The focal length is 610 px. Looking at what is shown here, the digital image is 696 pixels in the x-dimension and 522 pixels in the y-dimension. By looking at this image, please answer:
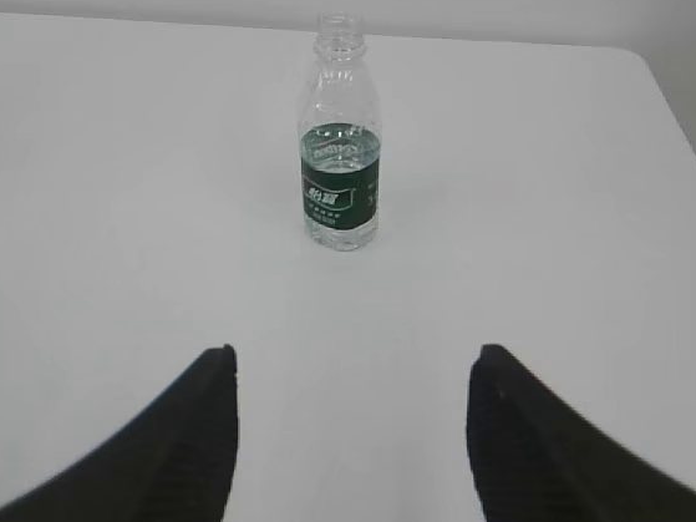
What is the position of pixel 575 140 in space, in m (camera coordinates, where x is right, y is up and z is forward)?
(0.218, 0.116, 0.582)

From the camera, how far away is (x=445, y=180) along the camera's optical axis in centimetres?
53.8

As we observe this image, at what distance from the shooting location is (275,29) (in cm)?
69.6

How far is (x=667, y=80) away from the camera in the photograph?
2.424 feet

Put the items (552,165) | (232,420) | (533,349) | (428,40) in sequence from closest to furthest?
(232,420)
(533,349)
(552,165)
(428,40)

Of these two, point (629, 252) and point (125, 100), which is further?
point (125, 100)

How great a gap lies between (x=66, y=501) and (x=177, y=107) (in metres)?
0.56

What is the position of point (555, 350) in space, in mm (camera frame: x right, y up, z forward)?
(142, -61, 421)

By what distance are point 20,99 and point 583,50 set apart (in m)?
0.60

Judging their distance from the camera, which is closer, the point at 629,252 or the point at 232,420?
the point at 232,420

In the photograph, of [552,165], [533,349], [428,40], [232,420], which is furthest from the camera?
[428,40]

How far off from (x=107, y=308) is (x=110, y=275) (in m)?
0.03

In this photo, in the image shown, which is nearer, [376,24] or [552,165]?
[552,165]

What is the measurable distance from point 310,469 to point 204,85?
413 mm

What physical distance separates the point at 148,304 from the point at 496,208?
288mm

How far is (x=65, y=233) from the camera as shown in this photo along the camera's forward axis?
47.9 cm

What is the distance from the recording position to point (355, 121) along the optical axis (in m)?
0.40

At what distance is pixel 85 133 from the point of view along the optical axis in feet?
1.83

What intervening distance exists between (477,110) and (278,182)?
224 millimetres

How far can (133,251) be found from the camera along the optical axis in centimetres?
46.9

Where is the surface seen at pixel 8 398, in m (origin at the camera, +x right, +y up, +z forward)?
(-0.209, -0.084, 0.386)

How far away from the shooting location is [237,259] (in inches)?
18.42

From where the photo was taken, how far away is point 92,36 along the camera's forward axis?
666mm
